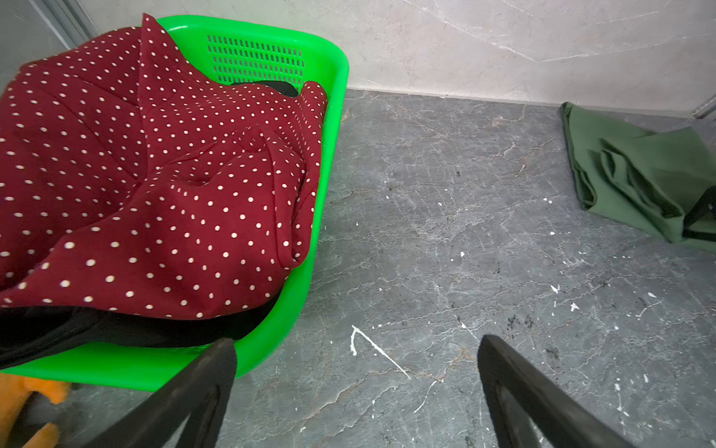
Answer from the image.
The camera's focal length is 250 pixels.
In a left-right flipped copy of this image, is the red polka-dot skirt at pixel (160,170) to the right or left of the gripper?
right
To get the red polka-dot skirt at pixel (160,170) more centred, should the arm rotate the camera a bit left?
yes
